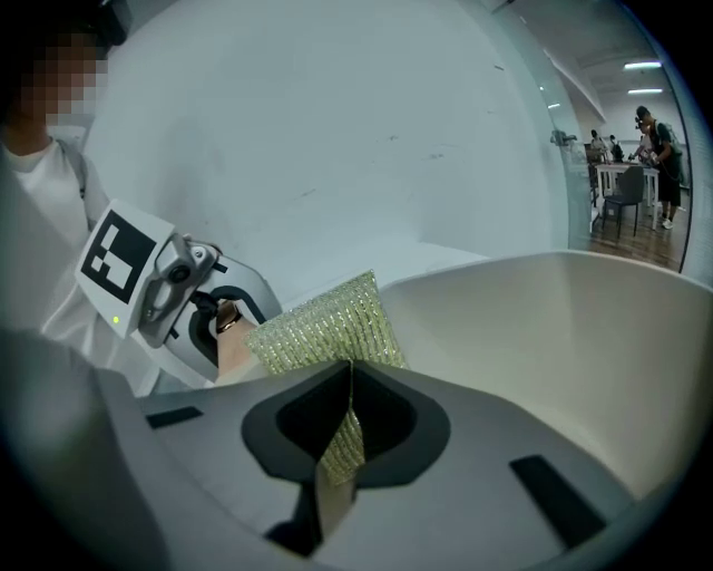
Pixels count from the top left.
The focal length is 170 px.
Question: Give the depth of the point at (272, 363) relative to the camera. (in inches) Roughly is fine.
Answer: 4 in

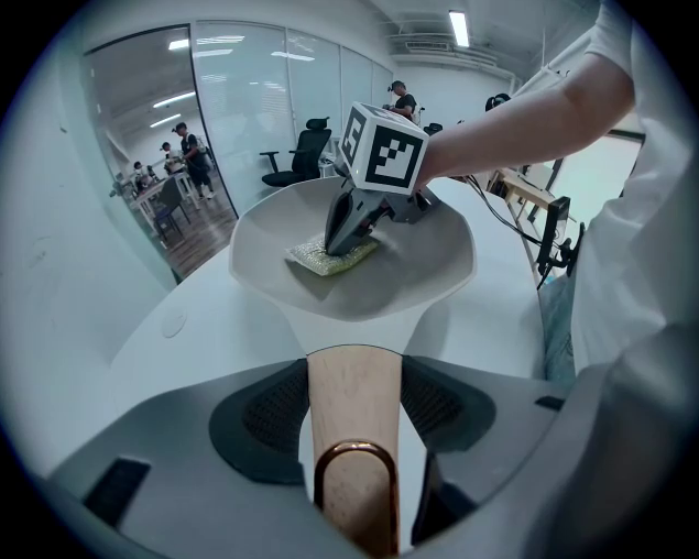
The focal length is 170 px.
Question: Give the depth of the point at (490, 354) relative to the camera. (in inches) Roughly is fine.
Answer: 7 in

